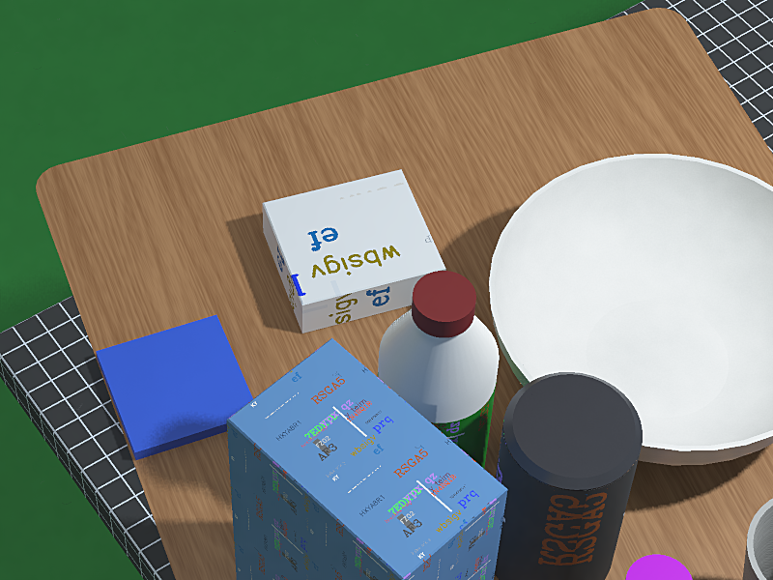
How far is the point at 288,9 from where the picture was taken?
97.53 inches

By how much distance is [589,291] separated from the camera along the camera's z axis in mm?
1114

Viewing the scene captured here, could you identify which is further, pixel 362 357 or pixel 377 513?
pixel 362 357

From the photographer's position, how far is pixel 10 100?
237.1 centimetres

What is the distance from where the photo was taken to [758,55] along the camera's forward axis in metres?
1.239

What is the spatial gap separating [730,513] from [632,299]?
0.470 feet

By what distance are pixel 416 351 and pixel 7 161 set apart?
1.467 meters

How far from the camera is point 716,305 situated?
111.2cm

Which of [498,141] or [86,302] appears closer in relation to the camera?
[86,302]

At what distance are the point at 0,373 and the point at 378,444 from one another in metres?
0.326

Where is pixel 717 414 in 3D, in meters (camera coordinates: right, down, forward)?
(0.180, 0.068, 1.069)

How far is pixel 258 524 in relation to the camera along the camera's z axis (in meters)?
0.912

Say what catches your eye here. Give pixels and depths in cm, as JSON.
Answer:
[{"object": "tile", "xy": [174, 386], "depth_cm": 106.6}, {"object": "box", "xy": [350, 248], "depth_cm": 110.0}]

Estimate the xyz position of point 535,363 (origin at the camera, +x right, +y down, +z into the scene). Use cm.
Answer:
(8.1, 4.0, 106.9)

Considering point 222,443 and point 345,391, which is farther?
point 222,443

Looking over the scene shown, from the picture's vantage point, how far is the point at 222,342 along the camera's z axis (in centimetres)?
108.4

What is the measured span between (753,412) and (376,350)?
0.209 meters

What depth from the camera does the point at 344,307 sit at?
3.584 ft
